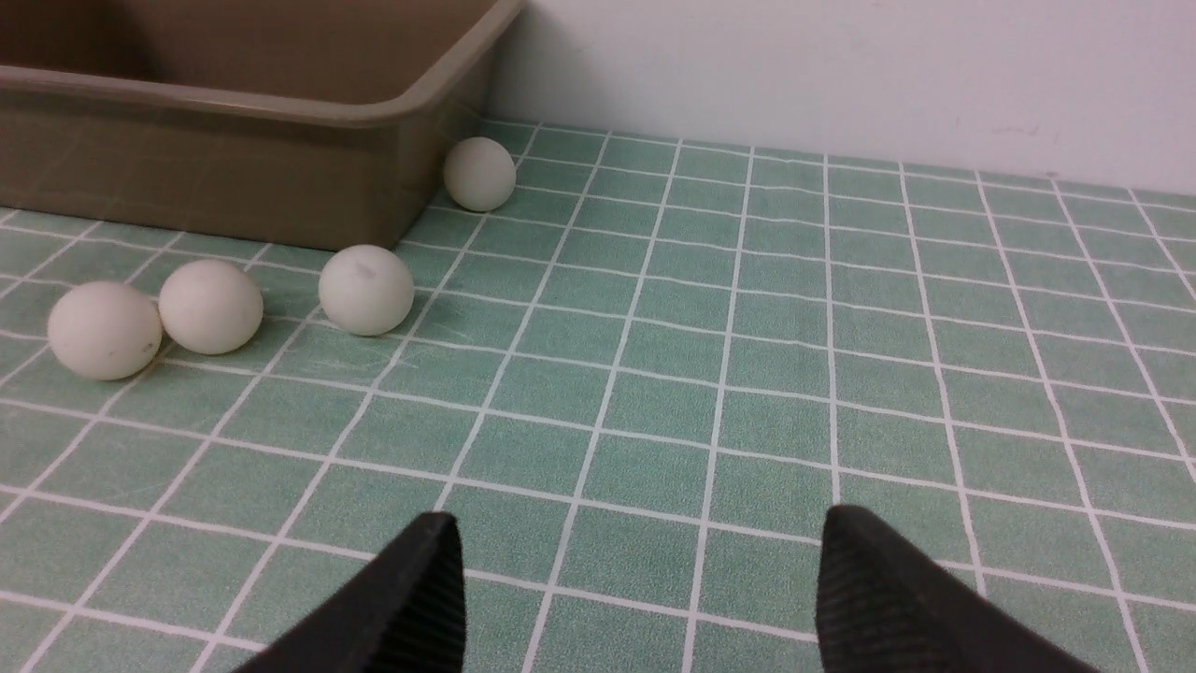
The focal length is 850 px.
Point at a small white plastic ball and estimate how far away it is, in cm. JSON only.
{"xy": [367, 283], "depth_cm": 35.4}
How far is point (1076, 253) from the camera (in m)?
0.46
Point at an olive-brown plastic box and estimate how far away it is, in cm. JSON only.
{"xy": [255, 120], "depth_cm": 36.7}
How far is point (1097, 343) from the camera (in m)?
0.40
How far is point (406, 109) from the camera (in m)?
0.37
